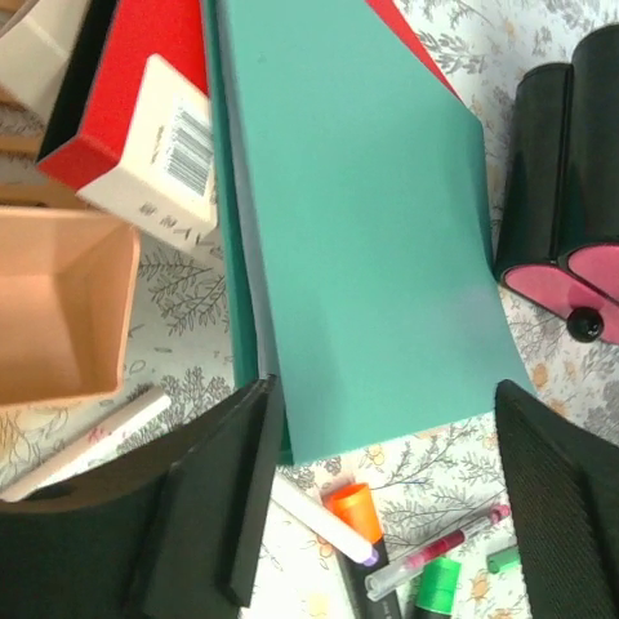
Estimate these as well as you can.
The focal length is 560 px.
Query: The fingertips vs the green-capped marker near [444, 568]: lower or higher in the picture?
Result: higher
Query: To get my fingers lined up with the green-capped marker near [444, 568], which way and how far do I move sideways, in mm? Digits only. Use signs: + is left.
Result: -35
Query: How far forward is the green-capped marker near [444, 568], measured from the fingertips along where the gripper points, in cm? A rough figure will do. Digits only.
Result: 2
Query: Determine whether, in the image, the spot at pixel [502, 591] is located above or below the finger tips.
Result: below
